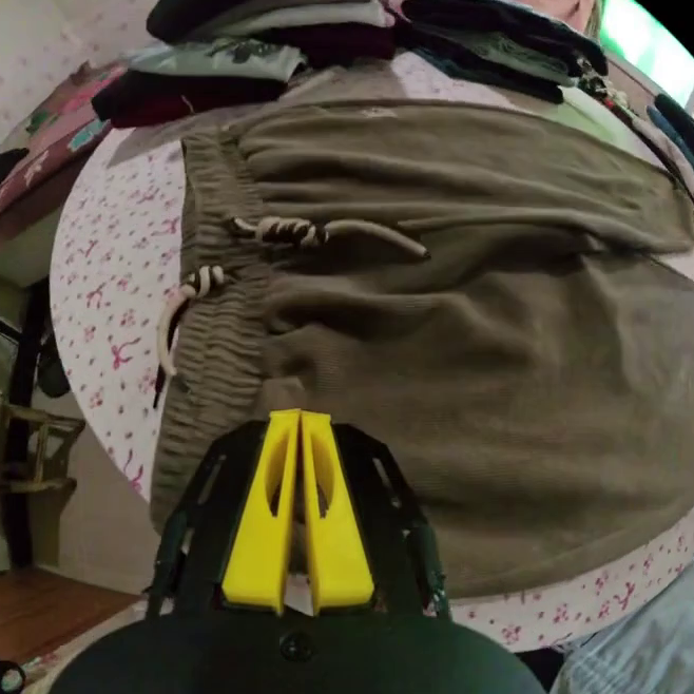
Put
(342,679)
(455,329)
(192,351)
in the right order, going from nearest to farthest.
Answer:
1. (342,679)
2. (192,351)
3. (455,329)

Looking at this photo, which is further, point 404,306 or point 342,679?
point 404,306

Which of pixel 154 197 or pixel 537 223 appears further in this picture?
pixel 154 197

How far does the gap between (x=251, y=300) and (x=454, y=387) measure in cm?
14.6

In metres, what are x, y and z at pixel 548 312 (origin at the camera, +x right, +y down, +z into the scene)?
(0.159, -0.034, 0.211)

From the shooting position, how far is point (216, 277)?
0.195 metres

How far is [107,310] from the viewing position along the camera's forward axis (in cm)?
22.5

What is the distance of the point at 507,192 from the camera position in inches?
10.45

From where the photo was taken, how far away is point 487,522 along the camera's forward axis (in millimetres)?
155

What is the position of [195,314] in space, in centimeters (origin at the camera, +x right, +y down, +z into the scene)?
(-9.9, -2.5, 18.2)

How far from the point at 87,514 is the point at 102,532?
0.120 meters

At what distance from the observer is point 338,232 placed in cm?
20.5

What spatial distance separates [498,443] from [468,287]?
0.366 feet

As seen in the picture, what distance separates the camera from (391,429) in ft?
0.585

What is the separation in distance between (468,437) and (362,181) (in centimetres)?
22.7

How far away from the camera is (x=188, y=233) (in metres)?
0.242

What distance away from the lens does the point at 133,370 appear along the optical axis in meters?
0.202

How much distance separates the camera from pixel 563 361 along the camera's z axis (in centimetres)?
19.9

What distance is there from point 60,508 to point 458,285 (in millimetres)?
1656

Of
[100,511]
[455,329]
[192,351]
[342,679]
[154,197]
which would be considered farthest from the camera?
[100,511]

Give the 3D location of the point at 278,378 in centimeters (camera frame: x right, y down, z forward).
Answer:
(-4.1, 1.8, 17.7)

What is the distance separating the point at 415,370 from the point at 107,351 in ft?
0.837
